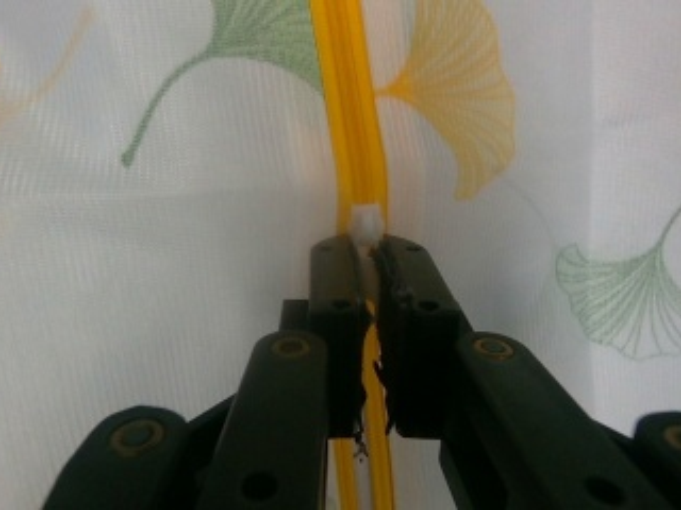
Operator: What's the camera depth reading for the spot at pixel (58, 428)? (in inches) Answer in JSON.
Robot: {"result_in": 4.5}
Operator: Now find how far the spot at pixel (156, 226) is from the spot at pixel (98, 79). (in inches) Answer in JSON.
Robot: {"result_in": 1.5}
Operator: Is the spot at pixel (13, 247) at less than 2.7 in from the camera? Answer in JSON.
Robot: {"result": false}
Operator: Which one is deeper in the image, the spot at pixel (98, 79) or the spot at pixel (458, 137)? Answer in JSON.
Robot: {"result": "spot at pixel (458, 137)"}
